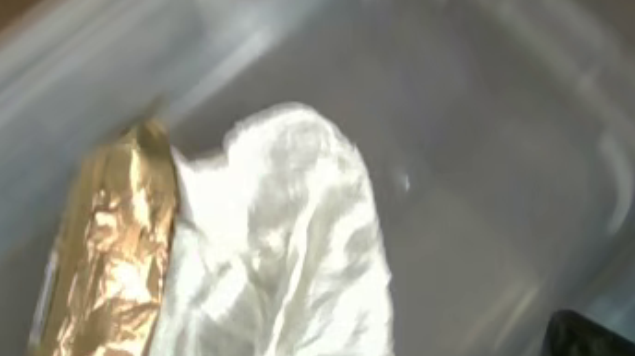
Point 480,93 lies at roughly 26.3 cm from the camera.
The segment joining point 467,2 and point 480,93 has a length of 4.2 cm.
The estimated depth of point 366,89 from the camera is 25.9 cm.
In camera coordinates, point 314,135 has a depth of 22.8 cm.
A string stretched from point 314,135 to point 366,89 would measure 4.4 cm.
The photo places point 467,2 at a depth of 27.0 cm.
